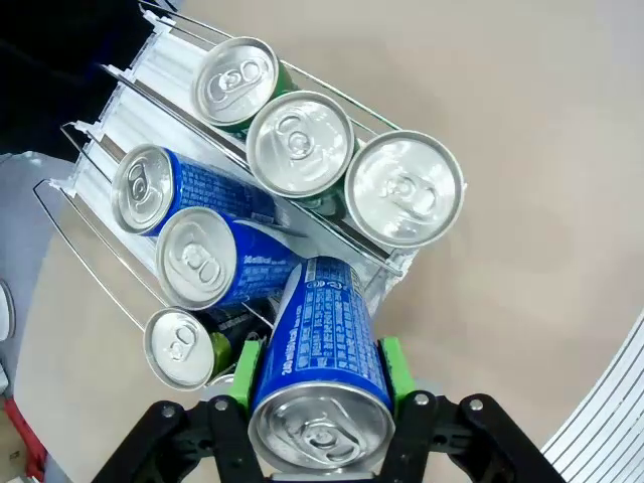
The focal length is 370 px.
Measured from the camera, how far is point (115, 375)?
1.190 ft

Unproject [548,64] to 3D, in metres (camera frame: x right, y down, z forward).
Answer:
(0.211, -0.167, 0.262)

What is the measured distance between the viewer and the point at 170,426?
3.55 inches

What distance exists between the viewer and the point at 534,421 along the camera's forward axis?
26.7 centimetres

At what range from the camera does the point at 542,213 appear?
0.268 m

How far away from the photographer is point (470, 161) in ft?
0.923

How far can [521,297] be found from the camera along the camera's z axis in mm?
273

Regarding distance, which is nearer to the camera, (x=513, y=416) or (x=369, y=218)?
(x=369, y=218)

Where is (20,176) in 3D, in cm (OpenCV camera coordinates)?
(-182.4, -40.2, 159.8)

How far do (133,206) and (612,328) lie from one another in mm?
392

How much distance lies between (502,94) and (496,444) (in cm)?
29.0

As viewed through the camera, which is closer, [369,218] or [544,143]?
[369,218]

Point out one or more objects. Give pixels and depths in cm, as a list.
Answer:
- smooth blue can (320, 337): 12.2 cm

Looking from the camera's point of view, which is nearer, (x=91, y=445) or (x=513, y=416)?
(x=513, y=416)

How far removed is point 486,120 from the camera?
0.277 meters

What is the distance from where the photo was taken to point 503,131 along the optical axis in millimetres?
274

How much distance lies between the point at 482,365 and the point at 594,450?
0.178 metres

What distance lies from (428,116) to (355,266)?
0.142 m
